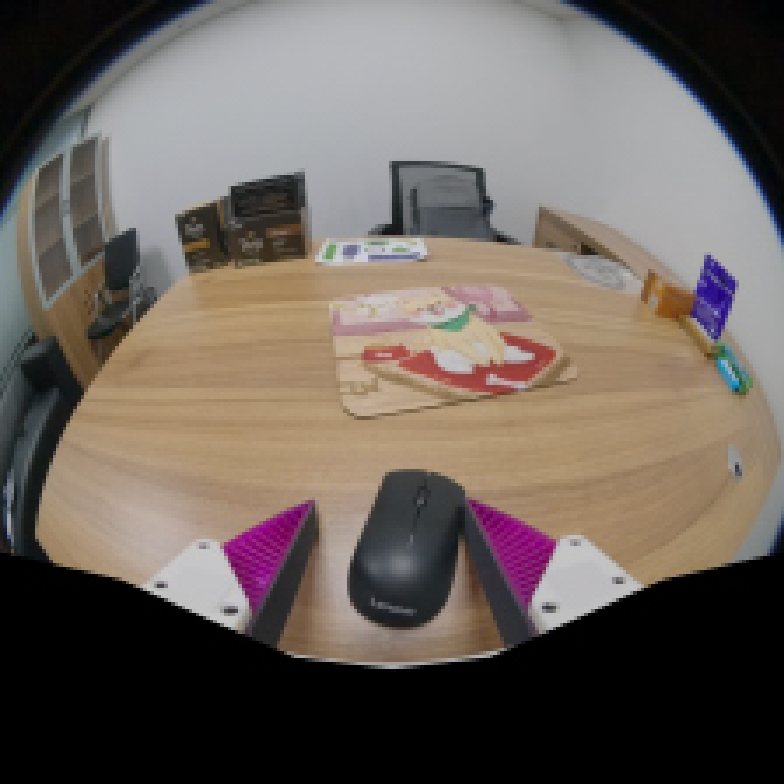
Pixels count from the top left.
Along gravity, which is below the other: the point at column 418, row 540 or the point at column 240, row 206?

point at column 418, row 540

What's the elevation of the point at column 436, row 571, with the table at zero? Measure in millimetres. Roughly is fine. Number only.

30

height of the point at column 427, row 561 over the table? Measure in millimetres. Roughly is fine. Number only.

31

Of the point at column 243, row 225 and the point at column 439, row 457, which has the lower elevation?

point at column 439, row 457

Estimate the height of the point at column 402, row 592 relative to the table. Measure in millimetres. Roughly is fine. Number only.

32

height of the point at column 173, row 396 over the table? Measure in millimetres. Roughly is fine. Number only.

0

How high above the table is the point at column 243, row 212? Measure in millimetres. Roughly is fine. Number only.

108

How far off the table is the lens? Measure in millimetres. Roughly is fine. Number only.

203

